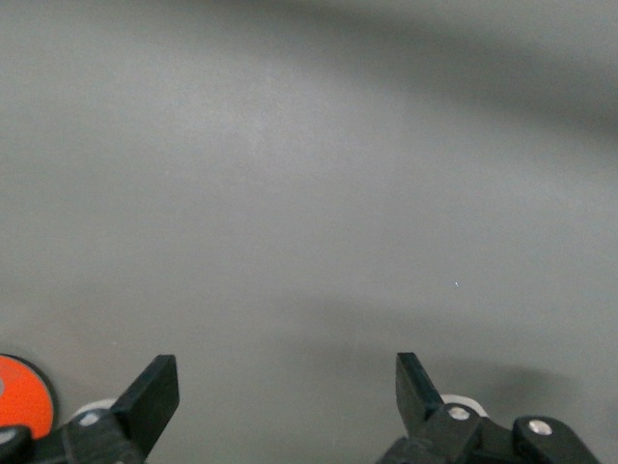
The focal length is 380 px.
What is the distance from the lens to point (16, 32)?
0.547 metres

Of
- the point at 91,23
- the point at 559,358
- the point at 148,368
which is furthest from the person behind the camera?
the point at 559,358

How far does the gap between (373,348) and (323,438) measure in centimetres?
17.3

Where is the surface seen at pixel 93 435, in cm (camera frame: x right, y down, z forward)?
(-5.9, 5.4, 10.0)

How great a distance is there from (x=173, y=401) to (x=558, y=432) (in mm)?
131

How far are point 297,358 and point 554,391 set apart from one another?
42.2 cm

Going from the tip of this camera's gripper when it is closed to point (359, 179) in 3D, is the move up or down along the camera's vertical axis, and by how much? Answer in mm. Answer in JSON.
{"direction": "up", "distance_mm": 149}

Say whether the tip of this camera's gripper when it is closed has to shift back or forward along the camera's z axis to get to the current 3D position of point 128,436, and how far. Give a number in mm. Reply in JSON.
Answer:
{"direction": "back", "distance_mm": 49}

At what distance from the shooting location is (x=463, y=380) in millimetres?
602

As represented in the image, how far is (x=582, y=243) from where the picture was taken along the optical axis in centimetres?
58.0

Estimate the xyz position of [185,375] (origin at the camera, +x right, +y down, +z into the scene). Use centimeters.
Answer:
(-20.4, 22.5, 60.2)

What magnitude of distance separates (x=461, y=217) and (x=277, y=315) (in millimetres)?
324

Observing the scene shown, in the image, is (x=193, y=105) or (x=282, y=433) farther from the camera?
(x=282, y=433)

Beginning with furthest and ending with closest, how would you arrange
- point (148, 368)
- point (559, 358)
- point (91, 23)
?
point (559, 358)
point (91, 23)
point (148, 368)

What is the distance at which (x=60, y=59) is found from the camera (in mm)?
551

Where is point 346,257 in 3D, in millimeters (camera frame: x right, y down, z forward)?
(53, 33, 582)

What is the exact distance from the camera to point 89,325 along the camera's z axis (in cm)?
59.3

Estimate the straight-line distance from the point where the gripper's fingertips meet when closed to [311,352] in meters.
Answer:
0.451

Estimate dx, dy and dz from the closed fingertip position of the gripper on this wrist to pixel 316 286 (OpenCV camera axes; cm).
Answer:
(1.7, 1.7, 42.3)

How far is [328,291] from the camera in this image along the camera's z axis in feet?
1.928

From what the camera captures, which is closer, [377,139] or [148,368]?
[148,368]

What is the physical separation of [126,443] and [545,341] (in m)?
0.665

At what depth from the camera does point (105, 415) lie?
11.2 centimetres

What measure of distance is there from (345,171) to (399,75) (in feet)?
0.531

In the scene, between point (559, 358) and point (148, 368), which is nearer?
point (148, 368)

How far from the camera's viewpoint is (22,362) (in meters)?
0.599

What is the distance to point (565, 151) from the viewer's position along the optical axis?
566 millimetres
